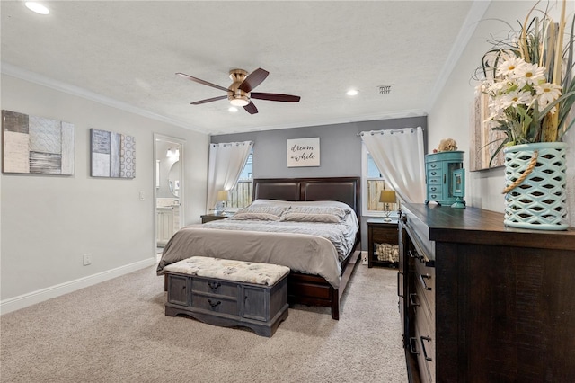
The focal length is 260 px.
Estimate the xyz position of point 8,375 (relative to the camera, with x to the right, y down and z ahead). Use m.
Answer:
(-1.83, 1.20, 1.73)

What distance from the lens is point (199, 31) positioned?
2.06m

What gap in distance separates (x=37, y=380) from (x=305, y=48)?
3.08m

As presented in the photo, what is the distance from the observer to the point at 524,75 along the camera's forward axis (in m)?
0.81

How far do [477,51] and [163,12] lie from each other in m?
2.24

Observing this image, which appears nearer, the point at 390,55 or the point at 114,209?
the point at 390,55

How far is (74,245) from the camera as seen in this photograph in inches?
126

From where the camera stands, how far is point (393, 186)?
428 cm

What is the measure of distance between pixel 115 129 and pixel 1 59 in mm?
1302

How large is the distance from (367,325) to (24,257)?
3.52 metres

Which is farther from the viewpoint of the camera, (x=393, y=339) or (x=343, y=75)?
(x=343, y=75)

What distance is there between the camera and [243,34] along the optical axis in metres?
2.09

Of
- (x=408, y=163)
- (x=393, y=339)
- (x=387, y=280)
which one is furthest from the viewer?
(x=408, y=163)

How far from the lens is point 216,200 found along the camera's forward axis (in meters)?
5.43

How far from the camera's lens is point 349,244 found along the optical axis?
10.7ft

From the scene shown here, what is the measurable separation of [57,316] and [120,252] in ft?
4.20

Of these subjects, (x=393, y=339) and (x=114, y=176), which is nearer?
(x=393, y=339)

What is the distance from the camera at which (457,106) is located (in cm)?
234

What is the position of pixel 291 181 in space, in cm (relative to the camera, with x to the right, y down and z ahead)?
(8, -19, 489)

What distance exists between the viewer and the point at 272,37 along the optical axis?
2.13 m

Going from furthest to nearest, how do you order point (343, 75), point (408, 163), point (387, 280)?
1. point (408, 163)
2. point (387, 280)
3. point (343, 75)

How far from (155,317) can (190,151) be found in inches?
132

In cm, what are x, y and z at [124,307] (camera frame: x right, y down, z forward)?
(-168, 119, 271)
